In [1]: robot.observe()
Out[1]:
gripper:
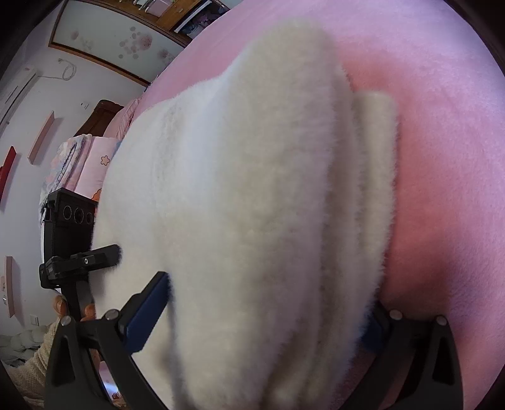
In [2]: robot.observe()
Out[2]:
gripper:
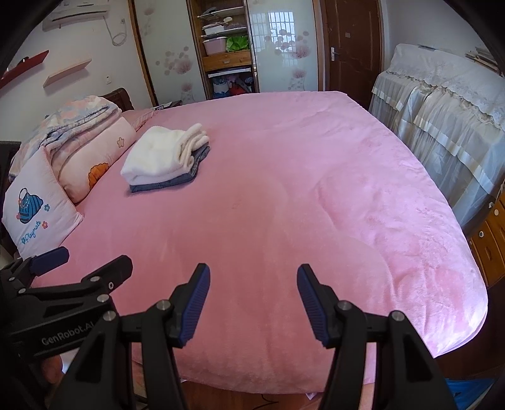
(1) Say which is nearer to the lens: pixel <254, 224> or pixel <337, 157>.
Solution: Pixel <254, 224>.
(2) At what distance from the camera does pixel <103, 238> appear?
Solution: 18.7 inches.
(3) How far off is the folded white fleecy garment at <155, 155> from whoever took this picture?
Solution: 23.3 inches.
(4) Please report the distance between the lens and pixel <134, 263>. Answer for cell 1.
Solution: 4.8 inches.
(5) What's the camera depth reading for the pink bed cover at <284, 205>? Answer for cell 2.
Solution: 18.1 inches.
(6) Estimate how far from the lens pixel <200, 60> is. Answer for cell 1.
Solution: 13.5 inches.
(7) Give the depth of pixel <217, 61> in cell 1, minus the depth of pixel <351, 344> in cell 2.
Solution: 7.6 inches.
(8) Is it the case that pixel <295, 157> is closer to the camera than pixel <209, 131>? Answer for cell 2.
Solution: Yes.
